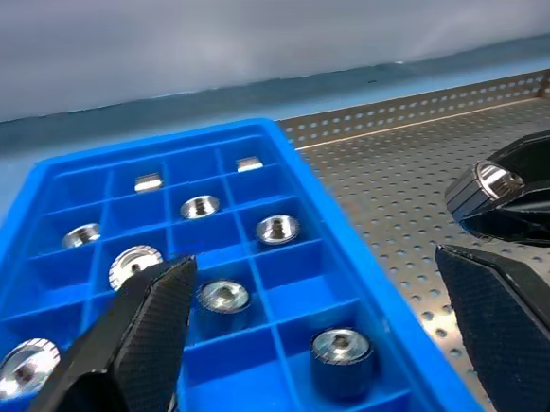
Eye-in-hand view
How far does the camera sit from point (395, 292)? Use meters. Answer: 0.184 meters, roughly.
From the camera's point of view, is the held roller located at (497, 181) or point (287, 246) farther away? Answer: Point (287, 246), by depth.
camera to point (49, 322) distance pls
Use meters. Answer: Close to 0.220 meters.
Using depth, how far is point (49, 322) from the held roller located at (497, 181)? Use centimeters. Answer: Estimated: 24.8 centimeters.
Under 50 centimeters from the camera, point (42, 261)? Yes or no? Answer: Yes
